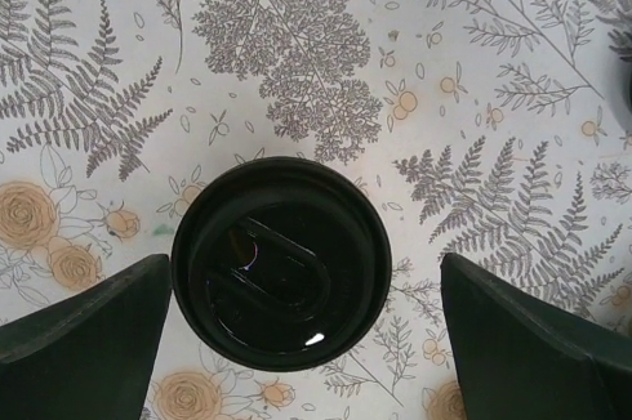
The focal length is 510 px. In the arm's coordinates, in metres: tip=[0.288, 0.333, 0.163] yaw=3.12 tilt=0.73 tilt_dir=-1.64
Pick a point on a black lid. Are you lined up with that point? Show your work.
Black lid: at (280, 259)
Going straight down, the gripper lands at: (300, 234)
Error right in the image ≈ -0.008 m
Error up in the image ≈ -0.009 m
Image right, in the arm's axes = (cos(yaw), sin(yaw)) = (cos(3.12), sin(3.12)) = (-1.000, 0.022)
Image up, in the arm's axes = (-sin(yaw), cos(yaw)) = (-0.022, -1.000)
Move = error right · image right + error up · image up = -0.008 · (-1.000, 0.022) + (-0.009) · (-0.022, -1.000) = (0.008, 0.009) m
Goal = tip + move = (0.288, 0.333) + (0.008, 0.009) = (0.296, 0.342) m
Length of the move = √(0.008² + 0.009²) = 0.012 m
Lined up (within 0.02 m)? 0.012 < 0.02, so yes
